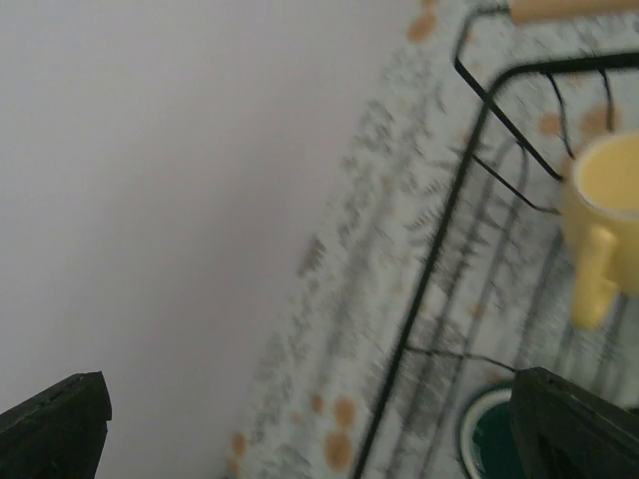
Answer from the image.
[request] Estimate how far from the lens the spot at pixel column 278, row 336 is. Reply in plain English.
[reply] Its depth is about 55.5 cm.
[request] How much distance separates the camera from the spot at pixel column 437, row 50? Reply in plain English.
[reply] That's 50.0 cm.
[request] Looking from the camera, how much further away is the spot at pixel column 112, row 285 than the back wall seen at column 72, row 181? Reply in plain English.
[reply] 5.3 cm farther.
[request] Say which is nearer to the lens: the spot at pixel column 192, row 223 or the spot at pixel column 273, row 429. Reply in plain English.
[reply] the spot at pixel column 192, row 223
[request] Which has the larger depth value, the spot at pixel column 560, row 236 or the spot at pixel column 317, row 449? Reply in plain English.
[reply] The spot at pixel column 317, row 449 is the more distant one.
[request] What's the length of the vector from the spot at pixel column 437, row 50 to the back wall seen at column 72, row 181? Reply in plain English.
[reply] Somewhere around 40.9 cm.
